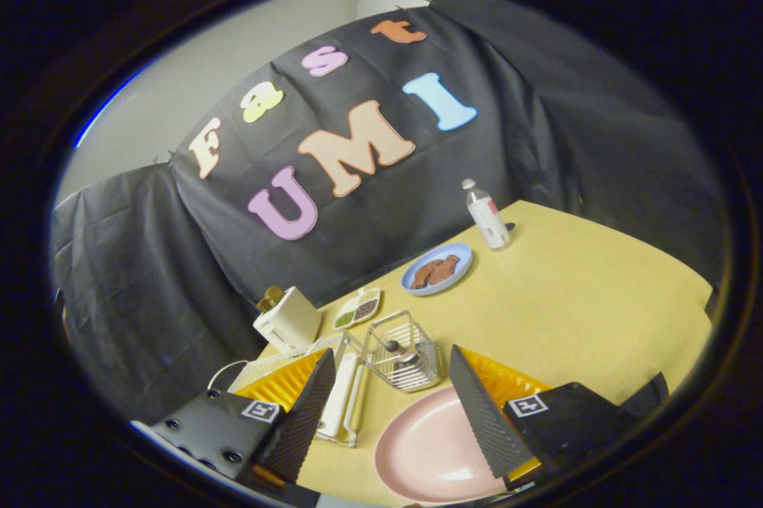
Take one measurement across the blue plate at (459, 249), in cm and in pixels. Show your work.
Actual size: about 20.2 cm
Edges: (404, 287), (471, 253)
Size in pixels = sqrt((471 - 404)^2 + (287 - 253)^2) = 75 px
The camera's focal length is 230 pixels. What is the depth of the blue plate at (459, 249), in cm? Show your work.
Depth = focal length * actual size / size in pixels = 230 * 20.2 / 75 = 61.9 cm
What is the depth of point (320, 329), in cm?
68.6
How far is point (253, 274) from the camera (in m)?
0.95
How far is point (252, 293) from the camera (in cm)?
96.9
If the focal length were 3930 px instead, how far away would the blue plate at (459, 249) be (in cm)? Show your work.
Depth = focal length * actual size / size in pixels = 3930 * 20.2 / 75 = 1058.5 cm
